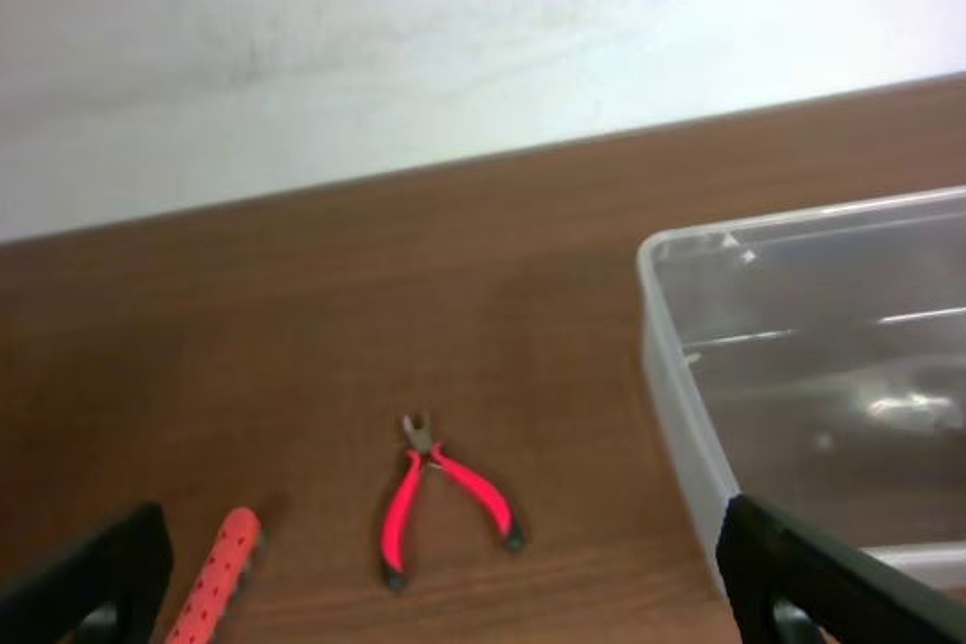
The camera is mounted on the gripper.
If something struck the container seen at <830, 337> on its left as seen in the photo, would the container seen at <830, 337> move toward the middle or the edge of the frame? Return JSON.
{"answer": "the edge"}

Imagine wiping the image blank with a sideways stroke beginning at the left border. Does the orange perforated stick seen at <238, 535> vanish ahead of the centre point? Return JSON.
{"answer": "yes"}

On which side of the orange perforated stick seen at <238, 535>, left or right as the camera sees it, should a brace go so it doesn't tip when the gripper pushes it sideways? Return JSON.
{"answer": "left"}

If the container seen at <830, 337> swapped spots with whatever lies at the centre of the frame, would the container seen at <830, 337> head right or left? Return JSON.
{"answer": "left"}

